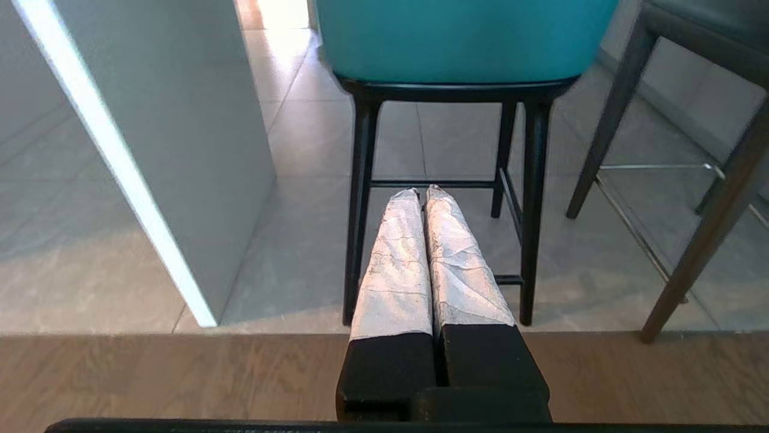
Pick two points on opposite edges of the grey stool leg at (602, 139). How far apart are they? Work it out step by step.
Actual span ≈ 51.9 cm
Edges: (570, 218), (647, 29)
Span in the image = sqrt((647 - 570)^2 + (218 - 29)^2) = 204 px
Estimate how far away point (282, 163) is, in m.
1.436
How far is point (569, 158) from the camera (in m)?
1.423
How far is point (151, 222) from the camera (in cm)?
68.0
